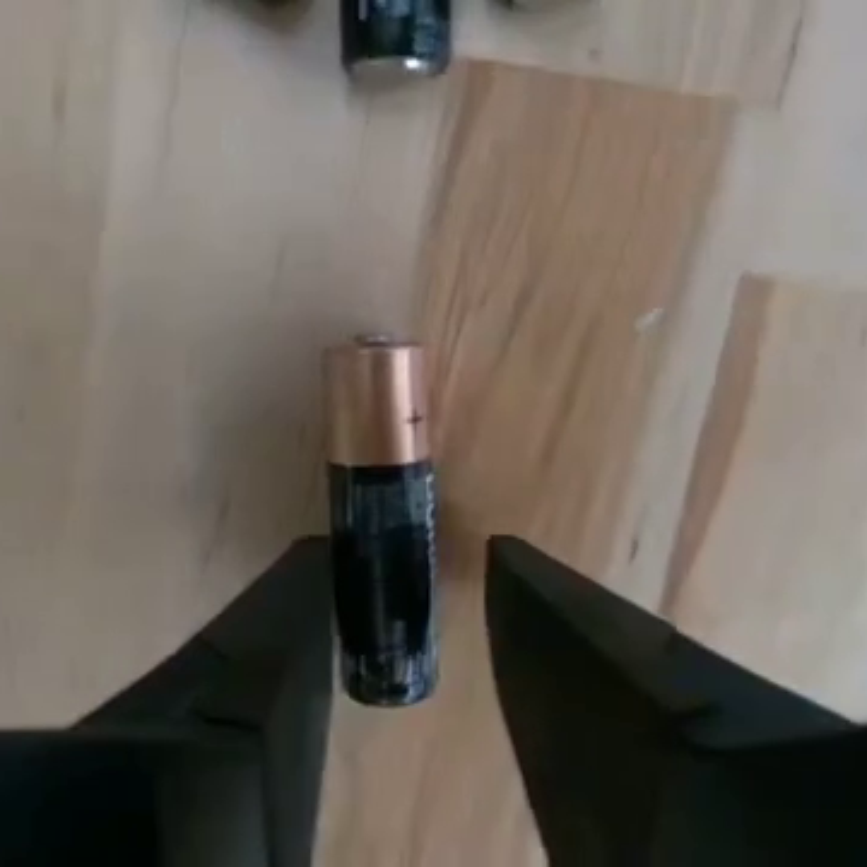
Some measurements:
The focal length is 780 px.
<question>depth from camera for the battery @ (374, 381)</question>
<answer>0.10 meters</answer>
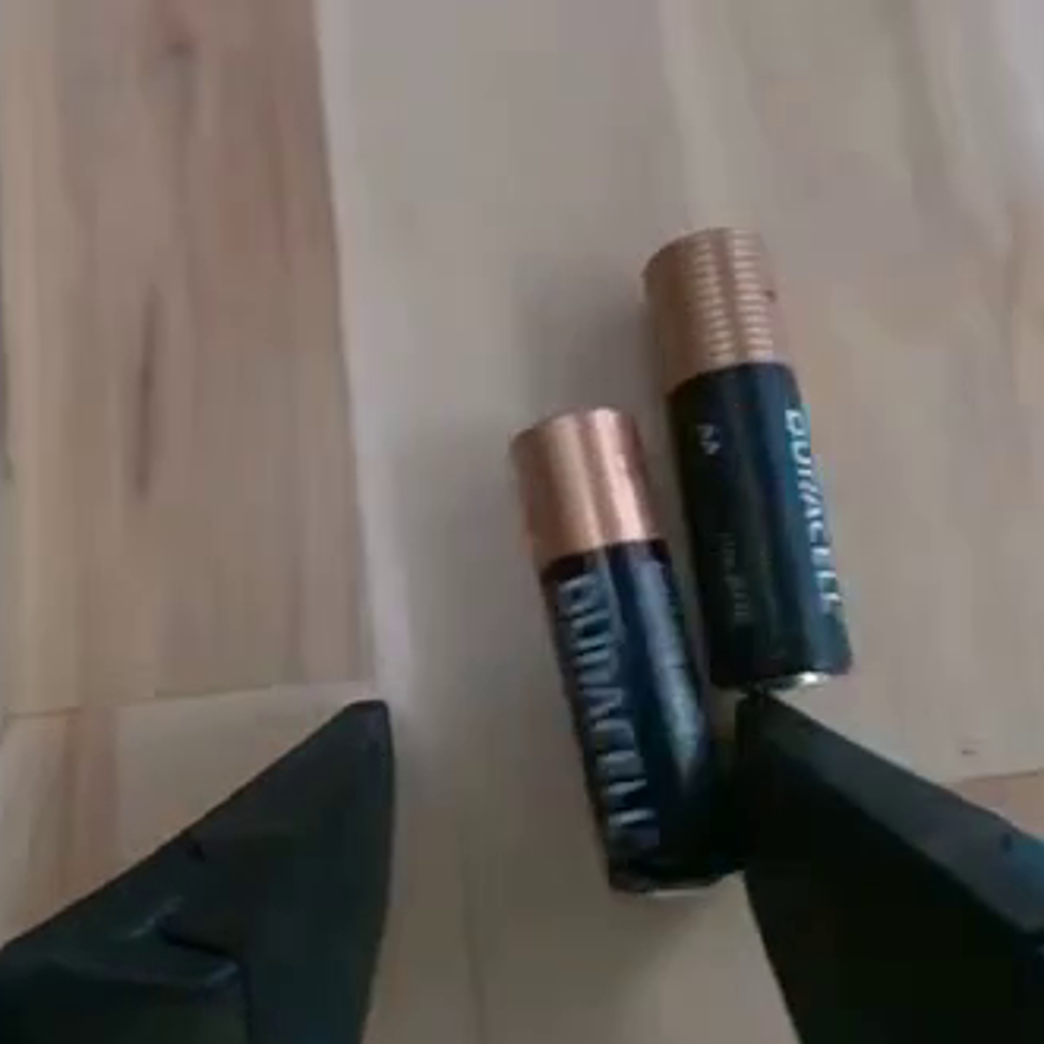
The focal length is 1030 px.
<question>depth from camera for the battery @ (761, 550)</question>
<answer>0.09 meters</answer>
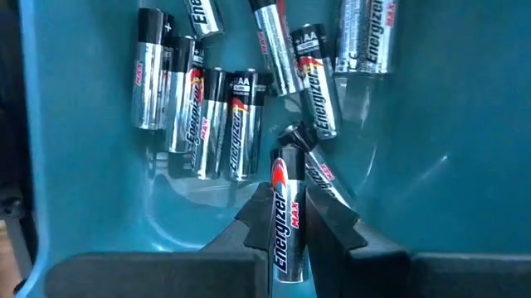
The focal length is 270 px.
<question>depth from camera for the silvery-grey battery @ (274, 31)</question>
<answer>0.11 meters</answer>
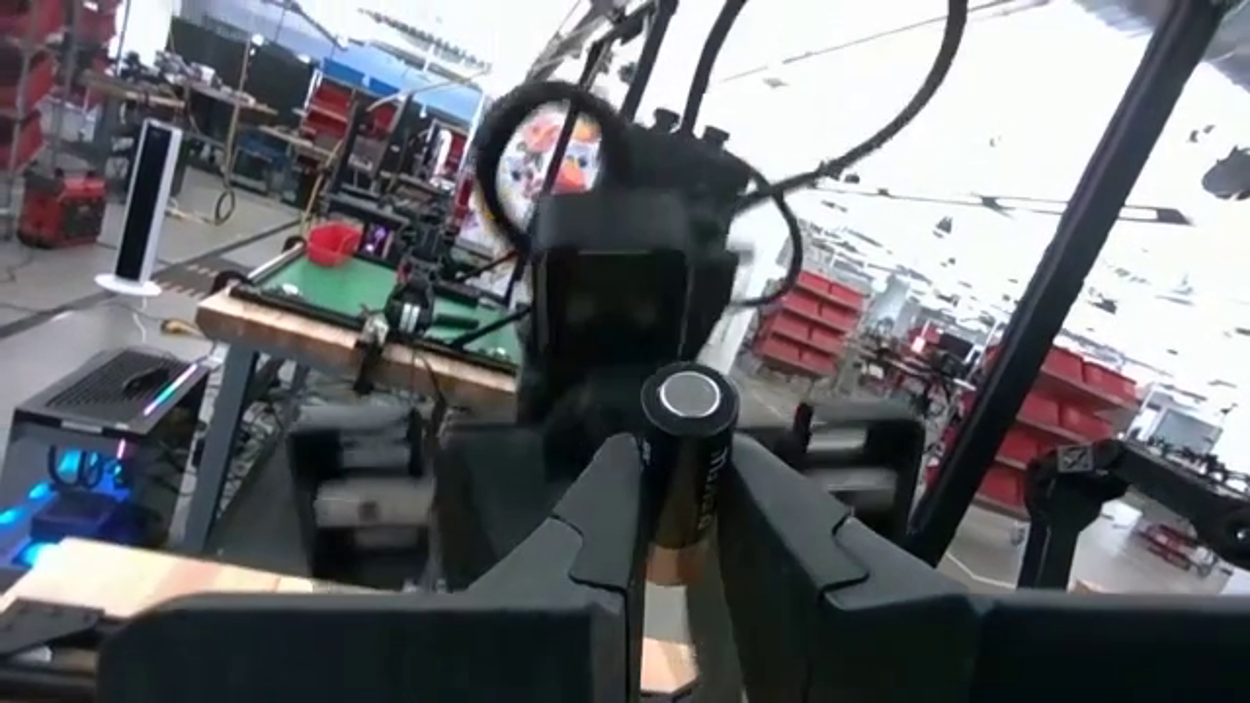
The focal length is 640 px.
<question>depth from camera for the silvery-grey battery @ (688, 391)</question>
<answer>0.09 meters</answer>
